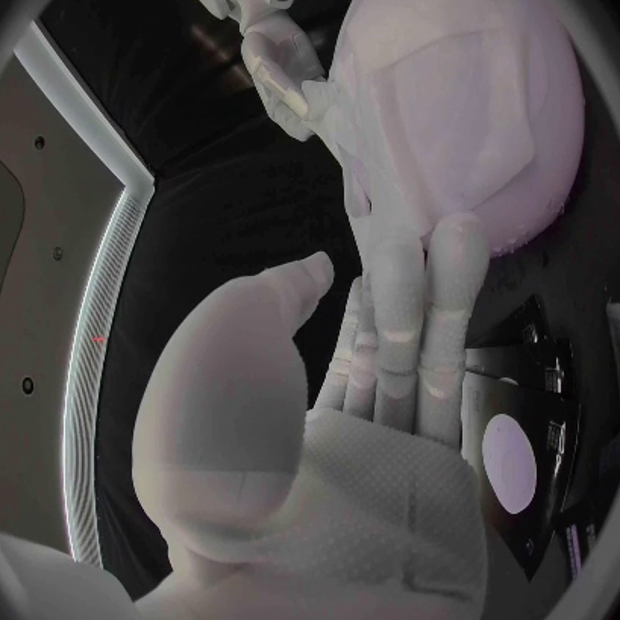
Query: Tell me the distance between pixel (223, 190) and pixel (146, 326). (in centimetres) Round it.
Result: Roughly 65 cm.
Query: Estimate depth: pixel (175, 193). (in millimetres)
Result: Somewhere near 1033 mm.
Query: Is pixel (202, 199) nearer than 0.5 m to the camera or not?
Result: no
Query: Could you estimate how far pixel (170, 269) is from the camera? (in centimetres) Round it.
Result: Roughly 85 cm.
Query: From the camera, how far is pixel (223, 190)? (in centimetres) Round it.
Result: Maybe 89 cm.
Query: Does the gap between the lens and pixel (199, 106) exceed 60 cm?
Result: yes
